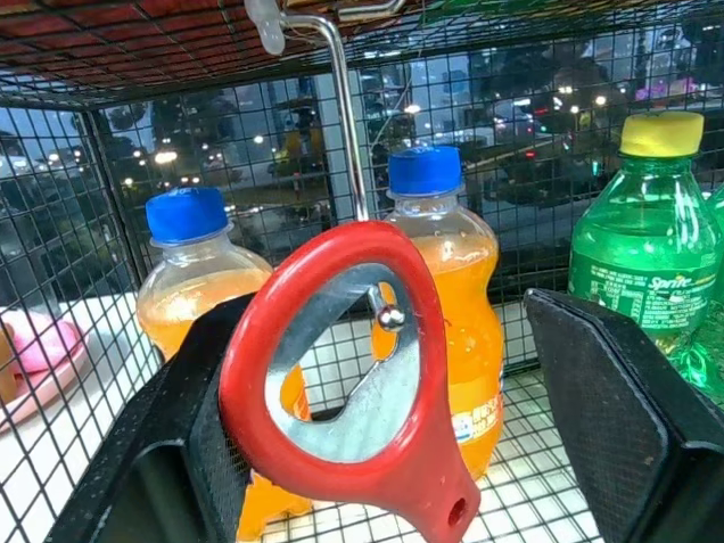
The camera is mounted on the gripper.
The camera sees the point at (439,225) at a depth of 190 mm.
The distance of the point at (220,253) from the point at (599,429) is about 151 mm.
Looking at the point at (282,471) and the point at (712,351), the one further back is the point at (712,351).
The camera's distance to the point at (455,178) comes out to 189 mm.
The camera's distance to the point at (344,279) comes out to 74 mm.
Measured from the camera, the point at (599,429) is 73 mm away.
In this image, the depth of the point at (220,253) is roughly 184 mm.
Measured point to point, the point at (712,351) and the point at (439,225) are 157 mm apart.
